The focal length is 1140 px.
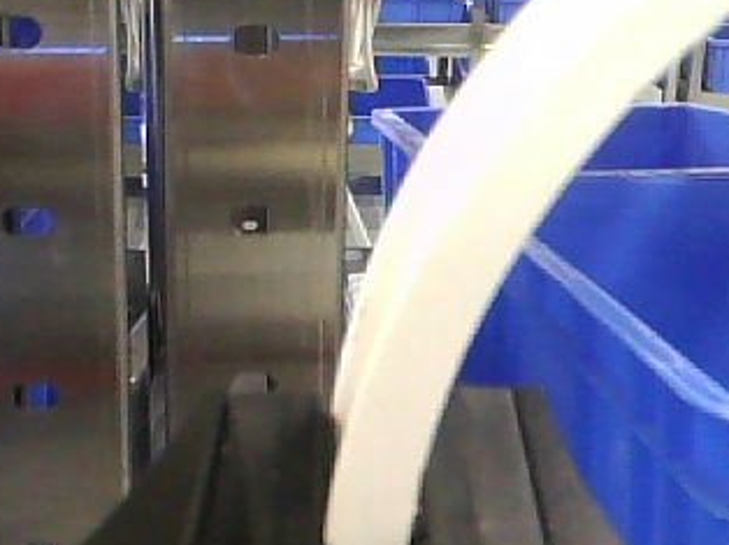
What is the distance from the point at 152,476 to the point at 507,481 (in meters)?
0.031

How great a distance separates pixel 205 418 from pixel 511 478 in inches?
1.24

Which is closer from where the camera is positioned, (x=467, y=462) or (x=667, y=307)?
(x=467, y=462)

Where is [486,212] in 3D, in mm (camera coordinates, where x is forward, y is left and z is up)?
(94, -10, 5)

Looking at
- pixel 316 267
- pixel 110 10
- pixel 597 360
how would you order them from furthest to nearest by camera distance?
pixel 597 360 → pixel 316 267 → pixel 110 10

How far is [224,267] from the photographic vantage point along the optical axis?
309 millimetres

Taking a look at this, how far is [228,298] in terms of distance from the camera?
31.4cm

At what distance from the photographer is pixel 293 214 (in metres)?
0.303

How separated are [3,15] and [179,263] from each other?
0.083 metres

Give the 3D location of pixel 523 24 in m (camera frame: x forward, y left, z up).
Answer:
(0.095, -0.013, 0.021)

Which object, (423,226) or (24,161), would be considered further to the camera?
(24,161)

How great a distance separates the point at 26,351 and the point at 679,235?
512 mm

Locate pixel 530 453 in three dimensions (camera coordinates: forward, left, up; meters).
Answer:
(0.101, -0.014, -0.015)

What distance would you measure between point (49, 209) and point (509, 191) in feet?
0.671

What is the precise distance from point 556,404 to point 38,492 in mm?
177

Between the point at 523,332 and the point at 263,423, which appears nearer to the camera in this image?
the point at 263,423

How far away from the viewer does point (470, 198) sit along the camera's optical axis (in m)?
0.094

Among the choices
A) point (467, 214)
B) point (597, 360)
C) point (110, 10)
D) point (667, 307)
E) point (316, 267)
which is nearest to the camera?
point (467, 214)

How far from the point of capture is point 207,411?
0.114 m

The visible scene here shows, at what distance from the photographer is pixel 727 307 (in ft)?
2.413

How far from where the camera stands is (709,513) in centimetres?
33.4

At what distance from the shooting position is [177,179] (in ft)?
0.971

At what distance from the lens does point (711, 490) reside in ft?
1.084
